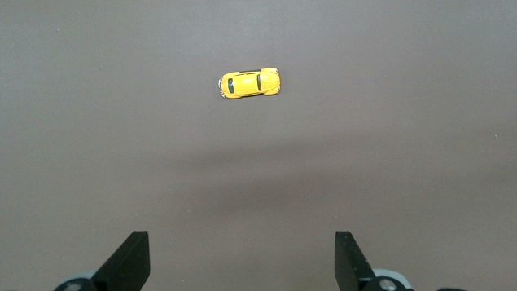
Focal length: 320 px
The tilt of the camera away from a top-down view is 13 deg.
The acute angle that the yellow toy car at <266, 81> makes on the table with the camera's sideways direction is 6 deg.
